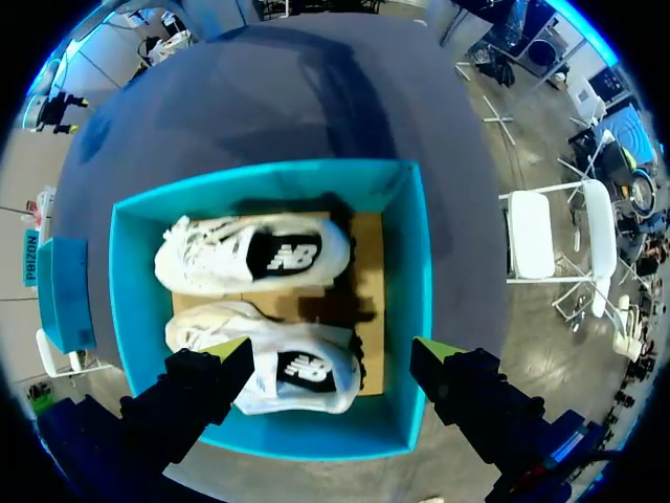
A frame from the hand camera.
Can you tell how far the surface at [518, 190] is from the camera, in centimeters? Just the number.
110.3
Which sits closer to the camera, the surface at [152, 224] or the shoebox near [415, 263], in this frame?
shoebox near [415, 263]
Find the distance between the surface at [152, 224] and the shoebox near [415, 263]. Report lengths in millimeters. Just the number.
374
